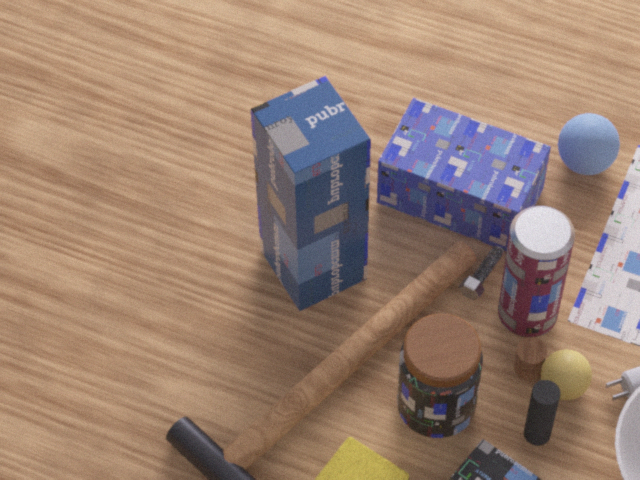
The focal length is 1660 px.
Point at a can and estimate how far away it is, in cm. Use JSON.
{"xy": [535, 270], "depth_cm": 135.7}
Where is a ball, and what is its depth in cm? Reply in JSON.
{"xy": [568, 373], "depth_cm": 138.6}
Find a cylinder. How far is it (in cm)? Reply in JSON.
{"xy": [530, 358], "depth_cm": 140.7}
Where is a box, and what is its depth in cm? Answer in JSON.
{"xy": [312, 191], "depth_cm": 132.7}
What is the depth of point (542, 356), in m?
1.41
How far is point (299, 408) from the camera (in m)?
1.39
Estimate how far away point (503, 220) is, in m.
1.47
